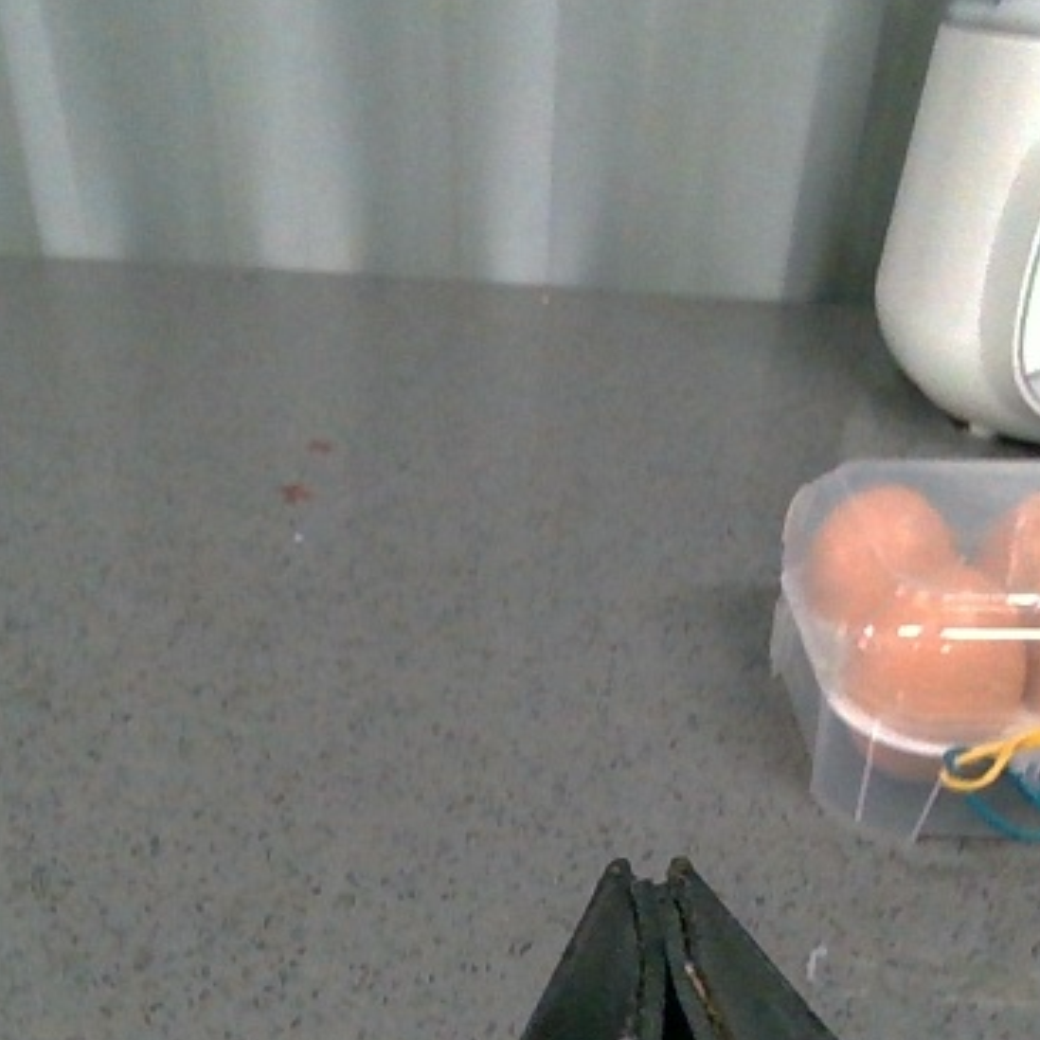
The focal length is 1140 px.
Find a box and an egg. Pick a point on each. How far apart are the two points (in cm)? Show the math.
Box: at (1015, 660), depth ~ 26.0 cm
Egg: at (882, 538), depth ~ 28.9 cm
Gap in the image plane ~ 3.8 cm
Depth gap = 28.9 - 26.0 = 2.9 cm
Straight-line distance = sqrt(gap in the image plane**2 + depth gap**2) = sqrt(3.8**2 + 2.9**2) = 4.8 cm
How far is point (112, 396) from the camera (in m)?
0.530
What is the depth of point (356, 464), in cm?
47.2
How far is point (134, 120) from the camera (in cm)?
70.2
